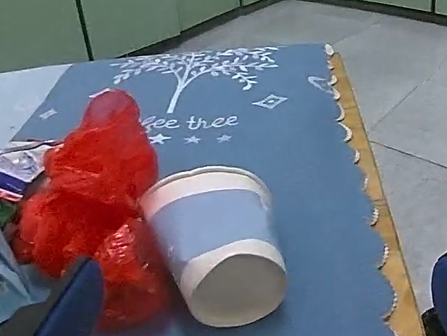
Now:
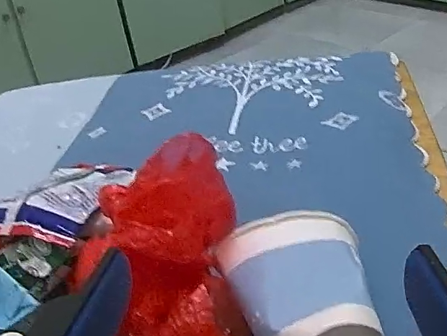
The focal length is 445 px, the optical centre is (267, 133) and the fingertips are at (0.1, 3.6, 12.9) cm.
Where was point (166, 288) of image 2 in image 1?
[93, 226]
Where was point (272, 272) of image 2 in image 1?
[187, 215]
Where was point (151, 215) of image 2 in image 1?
[81, 161]
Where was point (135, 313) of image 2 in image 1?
[66, 249]
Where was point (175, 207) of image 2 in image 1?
[102, 153]
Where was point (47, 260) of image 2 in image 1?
out of view
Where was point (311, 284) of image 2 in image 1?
[220, 224]
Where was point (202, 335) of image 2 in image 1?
[123, 268]
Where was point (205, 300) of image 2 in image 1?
[127, 237]
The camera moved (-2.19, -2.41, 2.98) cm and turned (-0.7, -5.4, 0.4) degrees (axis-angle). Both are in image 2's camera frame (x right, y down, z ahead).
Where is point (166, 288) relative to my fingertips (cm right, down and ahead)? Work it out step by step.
Match in image 1: (93, 226)
Lens distortion: significant, but it mostly cancels in the depth
Corrected for the turn = (93, 226) rotated by (0.7, 5.4, -0.4) degrees = (141, 219)
Shift in y = 219 − 288 = -69 px
Pixels from centre = 219 − 133 = 86 px
Depth = (focal length × move down − pixels from centre × move ahead) ÷ shift = (445 × (-2.41) − 86 × 2.98) ÷ (-69) = (-1072.45 − 256.28) ÷ (-69) = -1328.73 ÷ (-69) = 19.3 cm
Right of the camera ≈ -4.6 cm
Down from the camera ≈ 7.1 cm
Offset = (right, down, depth) − fingertips = (-4.6, 7.1, 19.3) − (0.1, 3.6, 12.9) = (-4.7, 3.5, 6.4) cm
Between the fingers? no
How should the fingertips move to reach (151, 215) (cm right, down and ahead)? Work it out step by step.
Match in image 1: (81, 161)
Lens distortion: significant, but it mostly cancels in the depth
Corrected for the turn = (81, 161) rotated by (0.7, 5.4, -0.4) degrees = (129, 156)
Shift in y = 156 − 215 = -59 px
Pixels from centre = 156 − 133 = 23 px
Depth = (focal length × move down − pixels from centre × move ahead) ÷ shift = (445 × (-2.41) − 23 × 2.98) ÷ (-59) = (-1072.45 − 68.54) ÷ (-59) = -1140.99 ÷ (-59) = 19.3 cm
Right of the camera ≈ -5.2 cm
Down from the camera ≈ 3.7 cm
Offset = (right, down, depth) − fingertips = (-5.2, 3.7, 19.3) − (0.1, 3.6, 12.9) = (-5.3, 0.1, 6.4) cm
Between the fingers? no
